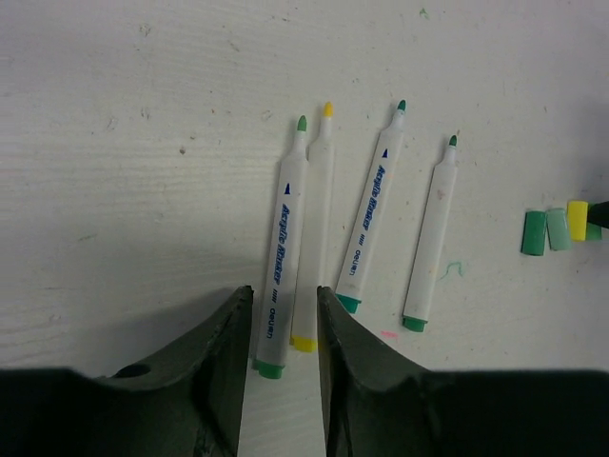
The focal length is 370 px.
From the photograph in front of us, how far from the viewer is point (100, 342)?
0.427ft

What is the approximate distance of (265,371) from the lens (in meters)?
0.154

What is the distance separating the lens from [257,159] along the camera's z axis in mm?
158

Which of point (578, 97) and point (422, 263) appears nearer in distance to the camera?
point (422, 263)

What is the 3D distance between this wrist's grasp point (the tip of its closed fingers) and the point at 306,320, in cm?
2.1

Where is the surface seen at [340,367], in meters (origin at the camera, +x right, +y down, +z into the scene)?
(0.006, 0.027, 0.074)

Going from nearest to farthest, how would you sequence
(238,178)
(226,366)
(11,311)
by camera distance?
(226,366), (11,311), (238,178)

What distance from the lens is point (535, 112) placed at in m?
0.263

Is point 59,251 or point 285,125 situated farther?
point 285,125

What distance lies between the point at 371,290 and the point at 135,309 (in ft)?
0.362

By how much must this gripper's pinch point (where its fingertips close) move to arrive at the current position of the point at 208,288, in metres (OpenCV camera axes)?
(-0.033, -0.001, 0.001)

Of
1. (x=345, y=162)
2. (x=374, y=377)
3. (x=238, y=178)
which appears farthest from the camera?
(x=345, y=162)

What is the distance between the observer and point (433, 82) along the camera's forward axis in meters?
0.211

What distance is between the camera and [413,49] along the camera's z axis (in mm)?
203

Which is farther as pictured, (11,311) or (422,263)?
(422,263)

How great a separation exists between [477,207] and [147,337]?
0.649ft

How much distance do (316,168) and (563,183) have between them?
0.745 feet

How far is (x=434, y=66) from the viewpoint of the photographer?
211 millimetres

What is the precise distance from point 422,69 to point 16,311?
0.215 meters

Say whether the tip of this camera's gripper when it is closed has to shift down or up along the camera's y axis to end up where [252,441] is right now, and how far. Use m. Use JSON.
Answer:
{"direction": "down", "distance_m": 0.066}

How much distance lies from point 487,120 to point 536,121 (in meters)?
0.056

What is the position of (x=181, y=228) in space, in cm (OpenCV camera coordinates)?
(-5.0, -0.1, 14.3)

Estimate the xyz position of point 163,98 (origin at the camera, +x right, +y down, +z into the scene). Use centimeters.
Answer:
(-5.6, -5.0, 13.9)

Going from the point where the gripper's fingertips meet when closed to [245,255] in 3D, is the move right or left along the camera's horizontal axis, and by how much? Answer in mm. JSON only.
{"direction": "left", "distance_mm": 19}

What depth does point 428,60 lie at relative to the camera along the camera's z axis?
0.209 m

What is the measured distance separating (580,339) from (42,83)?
38.4 centimetres

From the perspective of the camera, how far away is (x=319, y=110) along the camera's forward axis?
173 mm
